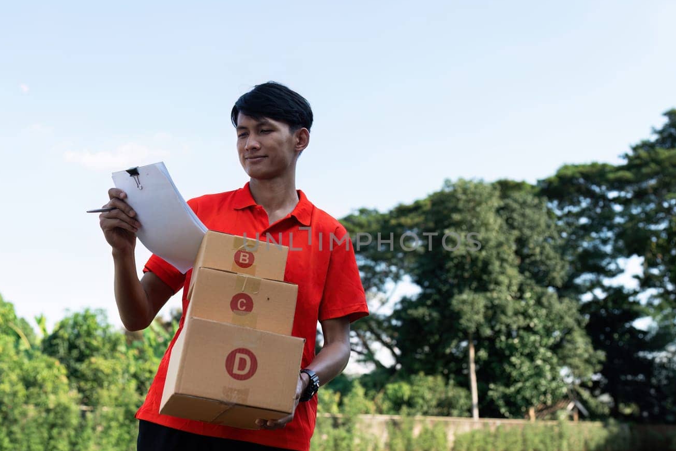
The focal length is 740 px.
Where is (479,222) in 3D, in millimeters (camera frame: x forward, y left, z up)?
(23614, -4553, 107)

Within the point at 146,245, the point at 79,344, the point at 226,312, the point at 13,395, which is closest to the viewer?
the point at 226,312

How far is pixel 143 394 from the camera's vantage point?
14.3 metres

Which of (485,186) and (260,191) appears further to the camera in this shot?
(485,186)

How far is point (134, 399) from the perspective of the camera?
44.2ft

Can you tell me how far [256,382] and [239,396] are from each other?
1.7 inches

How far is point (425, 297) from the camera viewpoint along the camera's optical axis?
2434 cm

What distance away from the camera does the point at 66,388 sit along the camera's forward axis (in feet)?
40.9

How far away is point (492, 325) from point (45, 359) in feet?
49.2

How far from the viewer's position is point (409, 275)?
2742 centimetres

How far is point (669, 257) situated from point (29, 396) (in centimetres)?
2224

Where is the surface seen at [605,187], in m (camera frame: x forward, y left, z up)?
(28.90, -10.55, 1.50)

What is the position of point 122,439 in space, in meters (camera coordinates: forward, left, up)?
(13.26, 3.85, -3.82)

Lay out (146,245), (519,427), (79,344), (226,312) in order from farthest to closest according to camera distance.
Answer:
(519,427)
(79,344)
(146,245)
(226,312)

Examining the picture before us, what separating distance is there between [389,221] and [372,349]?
520 centimetres

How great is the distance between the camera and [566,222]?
2873 cm

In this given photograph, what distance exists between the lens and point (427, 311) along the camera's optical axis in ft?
77.8

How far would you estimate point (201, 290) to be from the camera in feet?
4.95

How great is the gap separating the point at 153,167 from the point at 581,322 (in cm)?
2603

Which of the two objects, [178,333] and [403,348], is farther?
[403,348]

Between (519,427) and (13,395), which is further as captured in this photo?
(519,427)

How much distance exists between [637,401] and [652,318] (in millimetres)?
3479

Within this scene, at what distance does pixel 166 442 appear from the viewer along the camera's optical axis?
5.29 ft
